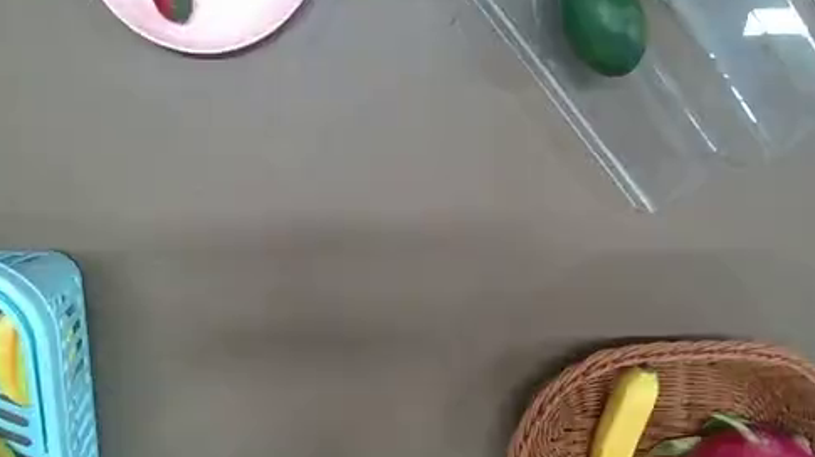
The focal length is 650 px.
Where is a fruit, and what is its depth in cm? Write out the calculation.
Pixel: (604, 19)
Endpoints: (562, 21), (642, 11)
Size in pixels = sqrt((642 - 562)**2 + (21 - 11)**2) = 81 px
Real size ~ 5.8 cm
Depth = focal length * real size / size in pixels = 650 * 5.8 / 81 = 46.5 cm
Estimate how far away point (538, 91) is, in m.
0.585
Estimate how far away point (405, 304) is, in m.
0.637
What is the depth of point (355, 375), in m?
0.656
